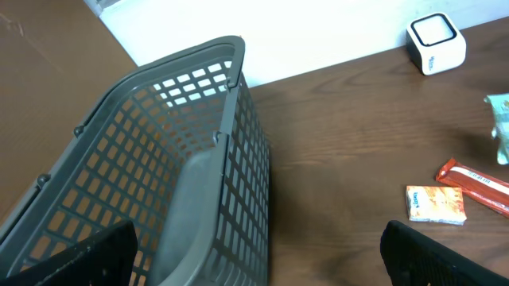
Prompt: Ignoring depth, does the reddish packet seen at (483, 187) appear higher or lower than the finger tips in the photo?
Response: In the photo, the reddish packet seen at (483, 187) appears higher than the finger tips.

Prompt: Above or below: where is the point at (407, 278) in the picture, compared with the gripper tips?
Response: In the picture, the point at (407, 278) is below the gripper tips.

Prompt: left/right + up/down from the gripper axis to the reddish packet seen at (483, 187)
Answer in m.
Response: In the gripper's own frame, pointing the fingers straight at the reddish packet seen at (483, 187) calls for a shift of 0.341 metres right and 0.158 metres down.

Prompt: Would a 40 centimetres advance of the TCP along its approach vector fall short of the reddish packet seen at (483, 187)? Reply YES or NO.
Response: NO

